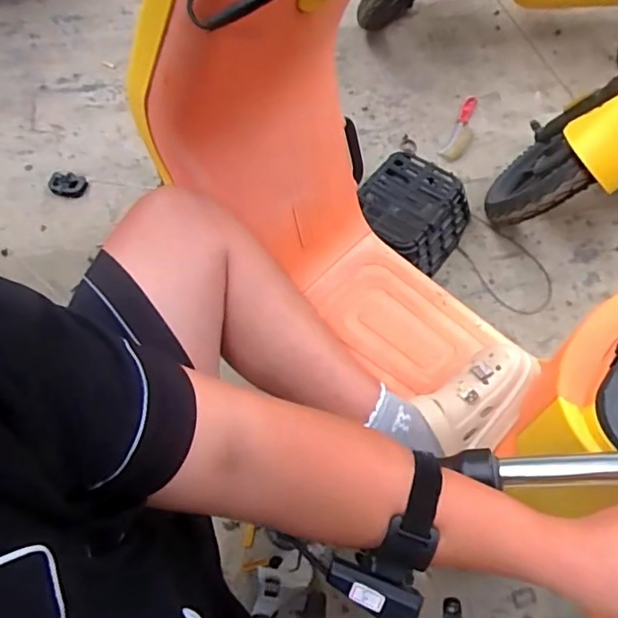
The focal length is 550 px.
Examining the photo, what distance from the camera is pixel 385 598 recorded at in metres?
0.39

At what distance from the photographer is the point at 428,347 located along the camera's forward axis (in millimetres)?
882

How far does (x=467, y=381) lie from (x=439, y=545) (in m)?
0.38

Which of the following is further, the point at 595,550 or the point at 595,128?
the point at 595,128

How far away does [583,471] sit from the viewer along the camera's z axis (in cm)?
46.4

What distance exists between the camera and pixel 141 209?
2.137ft

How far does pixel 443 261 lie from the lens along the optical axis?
1.29m

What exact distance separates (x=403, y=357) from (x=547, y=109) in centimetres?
103.7

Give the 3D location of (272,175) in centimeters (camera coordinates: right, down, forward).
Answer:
(-5.0, -18.5, 76.3)

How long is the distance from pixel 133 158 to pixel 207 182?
2.524 ft

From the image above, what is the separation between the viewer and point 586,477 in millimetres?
463

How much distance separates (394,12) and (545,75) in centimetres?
48.1

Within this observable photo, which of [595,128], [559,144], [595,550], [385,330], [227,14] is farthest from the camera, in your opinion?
[559,144]

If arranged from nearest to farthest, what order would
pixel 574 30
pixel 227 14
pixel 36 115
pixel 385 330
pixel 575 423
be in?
pixel 227 14, pixel 575 423, pixel 385 330, pixel 36 115, pixel 574 30

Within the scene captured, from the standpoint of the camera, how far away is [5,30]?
60.66 inches

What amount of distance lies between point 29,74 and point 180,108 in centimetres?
114.3

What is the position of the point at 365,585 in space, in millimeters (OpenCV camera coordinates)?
(41, 198, 397)

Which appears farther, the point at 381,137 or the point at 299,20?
the point at 381,137

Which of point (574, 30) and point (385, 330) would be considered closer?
point (385, 330)

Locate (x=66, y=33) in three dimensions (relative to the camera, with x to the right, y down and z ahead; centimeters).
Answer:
(-67.2, -76.4, 153.2)

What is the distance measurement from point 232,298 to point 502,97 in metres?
1.24

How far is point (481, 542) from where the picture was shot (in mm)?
383

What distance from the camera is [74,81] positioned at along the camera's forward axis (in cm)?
146.5
